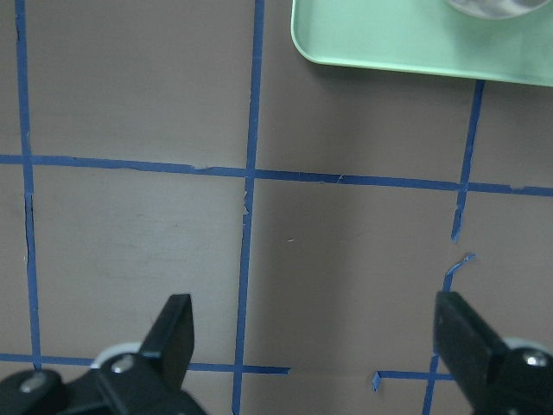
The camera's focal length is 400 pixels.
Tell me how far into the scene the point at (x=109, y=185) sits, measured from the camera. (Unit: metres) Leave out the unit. 0.433
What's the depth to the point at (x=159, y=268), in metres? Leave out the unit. 0.452
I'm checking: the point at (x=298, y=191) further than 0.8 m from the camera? no
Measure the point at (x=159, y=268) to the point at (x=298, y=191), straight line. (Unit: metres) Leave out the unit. 0.178
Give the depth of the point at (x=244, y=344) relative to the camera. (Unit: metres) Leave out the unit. 0.478
